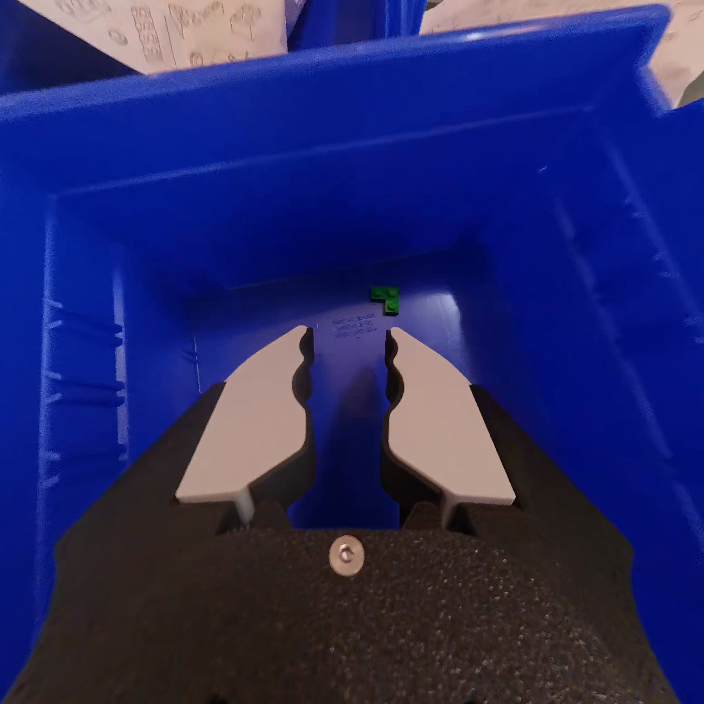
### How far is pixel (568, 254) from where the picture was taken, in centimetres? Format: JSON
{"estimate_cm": 13.2}

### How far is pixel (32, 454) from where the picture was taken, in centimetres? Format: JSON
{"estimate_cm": 8.1}

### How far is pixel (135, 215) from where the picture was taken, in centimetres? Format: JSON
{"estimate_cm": 11.7}

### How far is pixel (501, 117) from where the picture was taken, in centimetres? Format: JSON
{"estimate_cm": 11.2}

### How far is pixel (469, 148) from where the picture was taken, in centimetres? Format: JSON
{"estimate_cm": 12.2}

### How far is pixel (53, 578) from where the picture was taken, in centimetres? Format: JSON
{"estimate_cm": 7.8}

